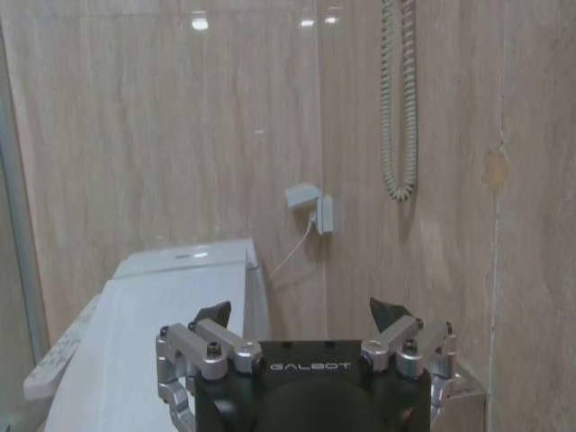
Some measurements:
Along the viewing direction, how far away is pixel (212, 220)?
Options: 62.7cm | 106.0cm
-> 106.0cm
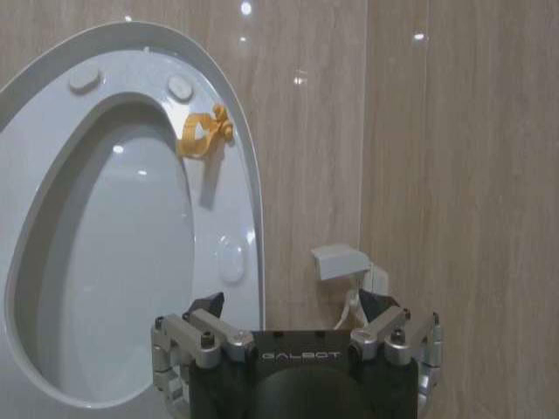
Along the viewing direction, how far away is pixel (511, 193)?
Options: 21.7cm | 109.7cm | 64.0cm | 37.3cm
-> 37.3cm
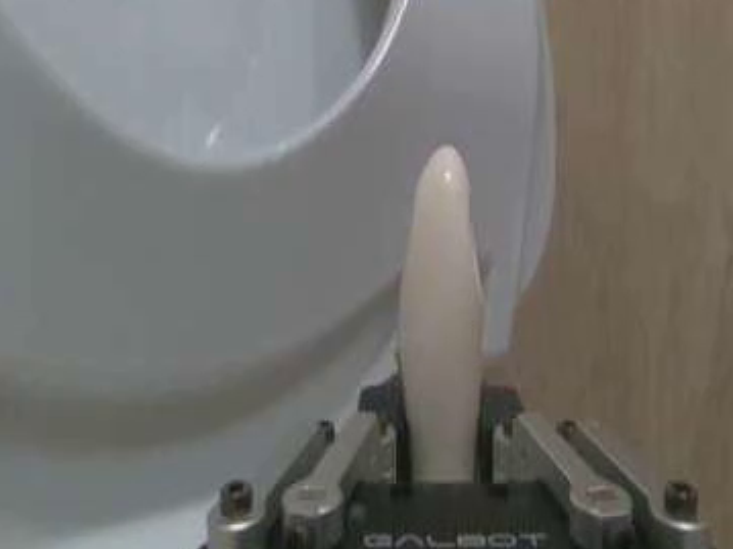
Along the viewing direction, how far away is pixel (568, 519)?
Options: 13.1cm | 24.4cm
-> 13.1cm
